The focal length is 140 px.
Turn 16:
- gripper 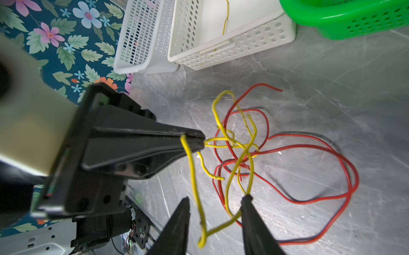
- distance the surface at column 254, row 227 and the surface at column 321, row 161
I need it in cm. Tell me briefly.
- About 18.4 centimetres apart.
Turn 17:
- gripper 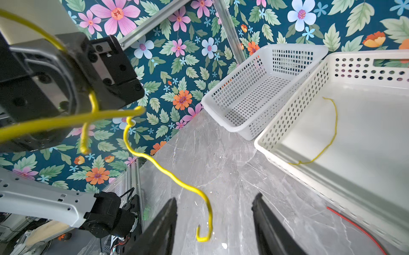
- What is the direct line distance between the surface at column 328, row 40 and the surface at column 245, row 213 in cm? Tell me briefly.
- 48.9 centimetres
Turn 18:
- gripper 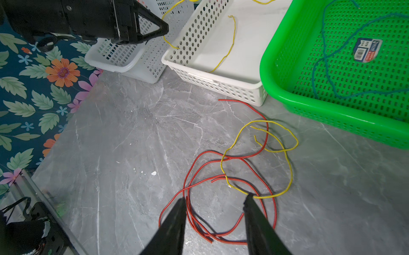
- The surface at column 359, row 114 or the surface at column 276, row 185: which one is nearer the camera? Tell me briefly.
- Closer: the surface at column 359, row 114
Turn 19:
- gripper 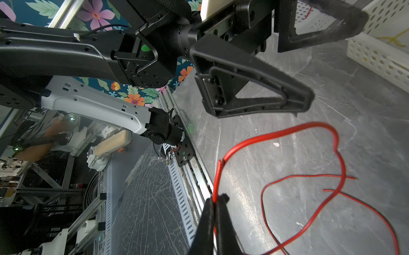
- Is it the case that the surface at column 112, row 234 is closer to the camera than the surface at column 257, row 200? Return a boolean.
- False
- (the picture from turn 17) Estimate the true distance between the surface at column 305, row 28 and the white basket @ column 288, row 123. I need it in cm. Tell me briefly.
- Around 28.6 centimetres.
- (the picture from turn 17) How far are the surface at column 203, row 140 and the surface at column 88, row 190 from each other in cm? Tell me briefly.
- Approximately 61.5 centimetres.
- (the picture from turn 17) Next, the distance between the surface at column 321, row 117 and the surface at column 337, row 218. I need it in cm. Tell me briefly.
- About 22.7 centimetres apart.
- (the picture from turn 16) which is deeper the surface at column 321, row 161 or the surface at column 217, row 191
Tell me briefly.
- It's the surface at column 217, row 191.
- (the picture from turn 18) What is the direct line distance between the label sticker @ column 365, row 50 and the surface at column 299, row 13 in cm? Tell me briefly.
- The distance is about 15.1 centimetres.
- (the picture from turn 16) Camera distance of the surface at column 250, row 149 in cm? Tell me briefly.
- Around 25.8 centimetres.
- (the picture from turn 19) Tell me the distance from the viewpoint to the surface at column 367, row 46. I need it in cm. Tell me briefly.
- The depth is 25.3 centimetres.
